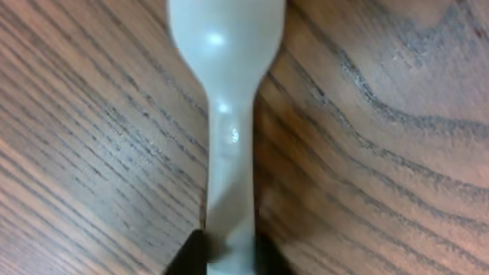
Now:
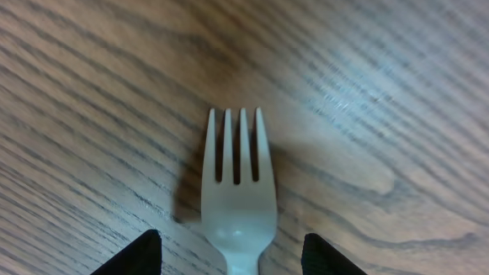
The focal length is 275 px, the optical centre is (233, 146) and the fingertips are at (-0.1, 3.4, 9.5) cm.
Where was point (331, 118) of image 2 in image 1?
out of view
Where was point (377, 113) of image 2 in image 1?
out of view
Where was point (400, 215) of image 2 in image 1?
[432, 71]
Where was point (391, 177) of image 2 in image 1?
out of view
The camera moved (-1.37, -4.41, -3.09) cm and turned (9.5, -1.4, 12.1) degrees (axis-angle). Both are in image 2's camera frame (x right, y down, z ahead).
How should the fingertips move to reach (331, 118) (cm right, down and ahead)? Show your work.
Match in image 1: out of view, so can't triangulate
Depth ≈ 9.3 cm
Right of the camera = (x − centre x) × depth / focal length = (331 − 233) × 9.3 / 275 = 3.3 cm
Down from the camera = (y − centre y) × depth / focal length = (118 − 146) × 9.3 / 275 = -0.9 cm
From the fingertips = (right, down, depth) − fingertips = (3.3, -0.9, 9.3) − (-0.1, 3.4, 9.5) = (3.4, -4.3, -0.2) cm
Would closing now pinch that exact spot? no
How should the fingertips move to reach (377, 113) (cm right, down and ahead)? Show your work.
Match in image 1: out of view, so can't triangulate
Depth ≈ 9.2 cm
Right of the camera = (x − centre x) × depth / focal length = (377 − 233) × 9.2 / 275 = 4.8 cm
Down from the camera = (y − centre y) × depth / focal length = (113 − 146) × 9.2 / 275 = -1.1 cm
From the fingertips = (right, down, depth) − fingertips = (4.8, -1.1, 9.2) − (-0.1, 3.4, 9.5) = (4.9, -4.5, -0.3) cm
Would closing now pinch that exact spot? no
